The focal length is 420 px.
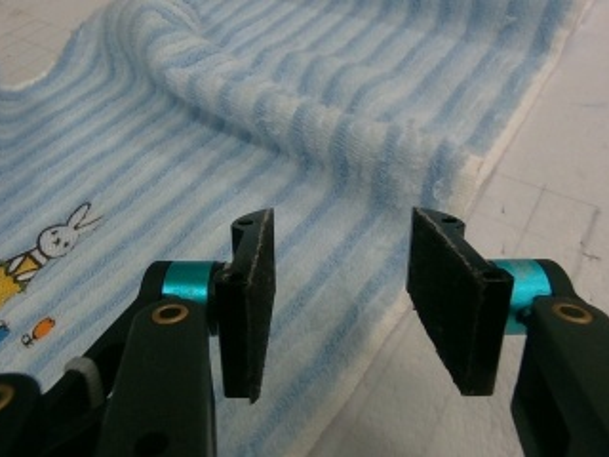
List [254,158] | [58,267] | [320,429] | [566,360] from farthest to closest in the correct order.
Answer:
[254,158] → [58,267] → [320,429] → [566,360]

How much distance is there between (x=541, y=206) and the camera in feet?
0.522

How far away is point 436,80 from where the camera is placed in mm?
214

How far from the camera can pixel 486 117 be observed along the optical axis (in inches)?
7.62

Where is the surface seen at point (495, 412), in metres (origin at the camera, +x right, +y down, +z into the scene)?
(0.054, 0.052, 0.117)

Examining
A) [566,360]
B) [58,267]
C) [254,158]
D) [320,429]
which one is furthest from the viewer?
[254,158]

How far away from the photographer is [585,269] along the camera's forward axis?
0.463 ft

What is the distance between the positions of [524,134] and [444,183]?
62 mm

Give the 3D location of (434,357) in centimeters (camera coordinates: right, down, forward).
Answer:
(4.0, 4.0, 12.8)

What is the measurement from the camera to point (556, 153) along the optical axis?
175 millimetres

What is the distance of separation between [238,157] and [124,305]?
0.080 meters

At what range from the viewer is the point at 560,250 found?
0.147 meters

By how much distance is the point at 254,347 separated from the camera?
0.078 m

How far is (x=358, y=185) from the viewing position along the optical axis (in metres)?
0.168

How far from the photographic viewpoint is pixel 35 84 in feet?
0.824

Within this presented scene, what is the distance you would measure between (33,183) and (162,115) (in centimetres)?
7.0

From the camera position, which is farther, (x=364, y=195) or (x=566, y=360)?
(x=364, y=195)

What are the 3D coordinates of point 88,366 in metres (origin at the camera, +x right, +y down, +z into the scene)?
(-0.034, 0.022, 0.064)

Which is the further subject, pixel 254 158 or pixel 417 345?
pixel 254 158

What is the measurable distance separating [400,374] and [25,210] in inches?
6.80

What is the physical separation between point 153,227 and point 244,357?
10.8 centimetres

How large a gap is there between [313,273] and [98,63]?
208mm

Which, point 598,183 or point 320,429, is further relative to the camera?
point 598,183
